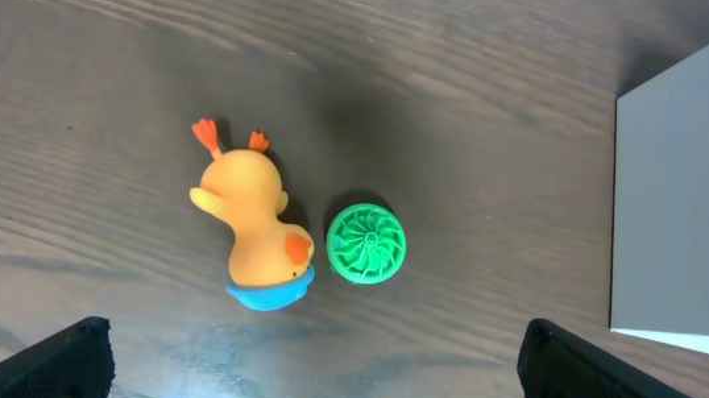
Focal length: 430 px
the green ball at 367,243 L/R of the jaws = Right.
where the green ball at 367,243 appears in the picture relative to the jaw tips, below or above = Above.
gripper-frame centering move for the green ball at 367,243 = Right 4 centimeters, down 8 centimeters.
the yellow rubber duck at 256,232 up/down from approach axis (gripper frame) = Down 6 centimeters.
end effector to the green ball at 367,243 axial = 16 centimeters.
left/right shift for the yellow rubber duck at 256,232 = Left 3 centimeters.
